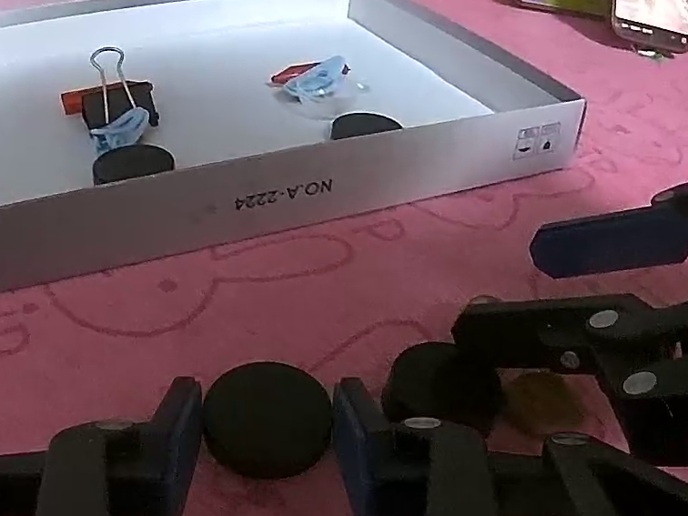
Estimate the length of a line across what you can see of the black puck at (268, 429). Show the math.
Real size ≈ 3.0 cm
Edge pixels: (268, 361), (268, 480)
Size in the image = 480 - 361 = 119 px
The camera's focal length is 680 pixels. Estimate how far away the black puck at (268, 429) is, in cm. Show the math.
Distance = focal length * real size / size in the image = 680 * 3.0 / 119 = 17.1 cm
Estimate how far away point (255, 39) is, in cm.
41.3
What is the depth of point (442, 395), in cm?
17.5
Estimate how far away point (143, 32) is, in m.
0.407
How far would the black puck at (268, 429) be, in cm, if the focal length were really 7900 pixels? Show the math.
Distance = focal length * real size / size in the image = 7900 * 3.0 / 119 = 199.2 cm
